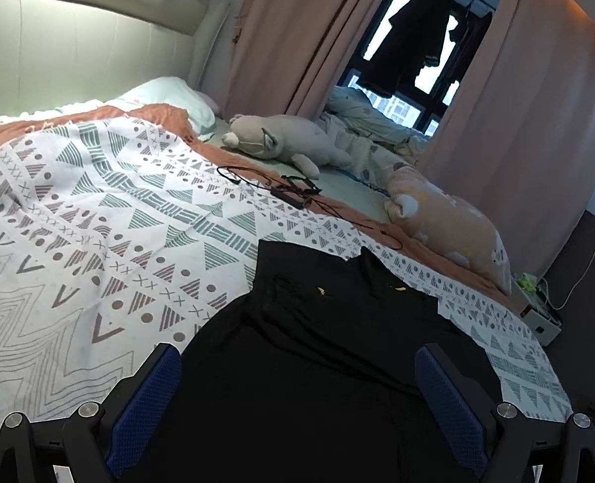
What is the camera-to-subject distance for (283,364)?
13.16 inches

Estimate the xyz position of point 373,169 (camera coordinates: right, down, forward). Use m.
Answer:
(0.407, -0.388, 1.555)

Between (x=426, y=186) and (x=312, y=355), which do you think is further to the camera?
(x=426, y=186)

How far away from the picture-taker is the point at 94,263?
0.33m

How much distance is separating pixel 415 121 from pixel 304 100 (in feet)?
4.05

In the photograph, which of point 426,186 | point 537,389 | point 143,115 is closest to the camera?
point 537,389

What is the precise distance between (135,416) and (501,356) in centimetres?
80.6

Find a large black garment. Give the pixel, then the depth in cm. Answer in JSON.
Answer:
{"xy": [318, 361], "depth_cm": 36.1}

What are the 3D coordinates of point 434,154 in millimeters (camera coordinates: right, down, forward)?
(722, -465, 1445)

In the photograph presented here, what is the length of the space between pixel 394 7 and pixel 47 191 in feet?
7.04

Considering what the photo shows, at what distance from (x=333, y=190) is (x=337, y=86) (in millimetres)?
943

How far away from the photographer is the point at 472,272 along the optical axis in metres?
1.03

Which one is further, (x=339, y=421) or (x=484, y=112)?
(x=484, y=112)

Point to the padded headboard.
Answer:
(46,49)

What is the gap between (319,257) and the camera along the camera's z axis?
1.950 feet

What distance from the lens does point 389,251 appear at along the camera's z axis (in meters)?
0.81

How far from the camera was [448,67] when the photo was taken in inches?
71.35

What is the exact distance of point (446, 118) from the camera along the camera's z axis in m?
1.37

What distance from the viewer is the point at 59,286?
0.28m
